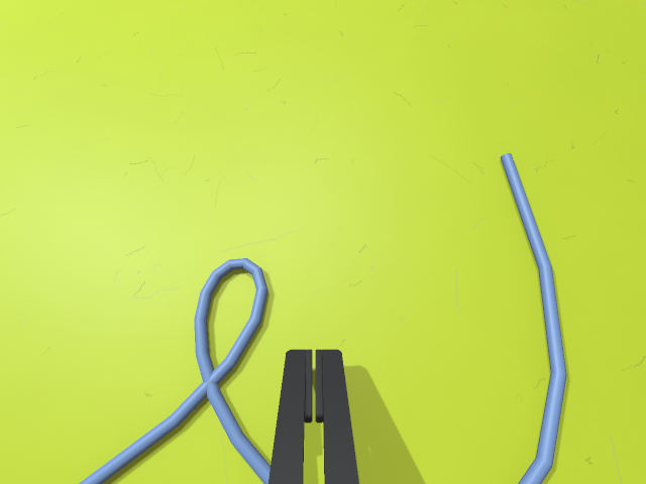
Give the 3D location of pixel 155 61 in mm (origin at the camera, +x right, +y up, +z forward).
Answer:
(-98, 106, 195)

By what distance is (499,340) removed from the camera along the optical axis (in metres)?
0.13

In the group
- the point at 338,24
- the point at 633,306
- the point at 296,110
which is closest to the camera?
the point at 633,306

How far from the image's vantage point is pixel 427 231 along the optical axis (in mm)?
149

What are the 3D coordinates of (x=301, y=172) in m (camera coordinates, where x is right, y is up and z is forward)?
(-0.011, 0.034, 0.162)

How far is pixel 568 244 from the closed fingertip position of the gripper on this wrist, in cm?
12.0

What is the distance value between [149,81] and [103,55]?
38 millimetres

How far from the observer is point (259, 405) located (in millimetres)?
123

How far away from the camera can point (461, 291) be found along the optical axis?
13.8 cm

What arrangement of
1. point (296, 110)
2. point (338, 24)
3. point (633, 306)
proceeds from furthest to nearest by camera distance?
point (338, 24) → point (296, 110) → point (633, 306)

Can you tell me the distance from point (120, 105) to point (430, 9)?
0.19 m

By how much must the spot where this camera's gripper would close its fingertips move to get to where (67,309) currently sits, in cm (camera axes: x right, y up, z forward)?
(-10.3, 1.2, 1.9)

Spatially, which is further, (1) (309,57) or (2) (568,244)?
(1) (309,57)

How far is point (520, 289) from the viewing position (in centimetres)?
13.8

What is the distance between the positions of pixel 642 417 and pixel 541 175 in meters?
0.10

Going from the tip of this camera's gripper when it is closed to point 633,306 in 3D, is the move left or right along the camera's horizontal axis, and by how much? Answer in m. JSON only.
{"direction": "right", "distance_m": 0.129}

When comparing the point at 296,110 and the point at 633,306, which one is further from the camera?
the point at 296,110

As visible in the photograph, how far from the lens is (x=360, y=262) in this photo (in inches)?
5.67

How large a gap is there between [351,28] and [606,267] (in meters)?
0.18

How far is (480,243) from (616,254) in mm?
57

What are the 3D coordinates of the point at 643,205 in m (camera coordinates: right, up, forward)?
(0.146, 0.017, 0.152)

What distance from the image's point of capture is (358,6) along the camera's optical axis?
0.691 ft

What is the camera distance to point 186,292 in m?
0.14

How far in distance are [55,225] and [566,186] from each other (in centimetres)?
23.9

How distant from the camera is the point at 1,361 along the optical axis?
13.1cm
